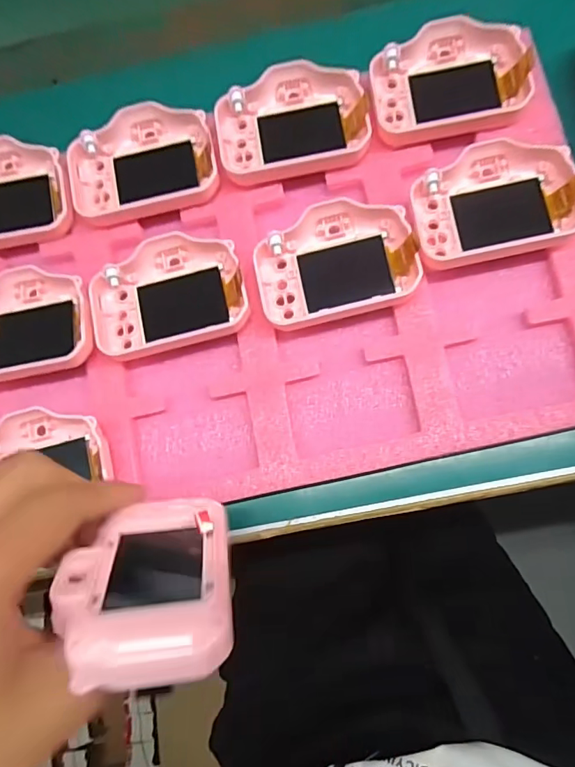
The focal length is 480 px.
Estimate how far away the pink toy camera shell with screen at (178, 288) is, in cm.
26.2
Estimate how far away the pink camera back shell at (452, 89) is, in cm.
26.3
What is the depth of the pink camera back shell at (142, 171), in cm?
27.4
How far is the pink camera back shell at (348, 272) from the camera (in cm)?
25.5
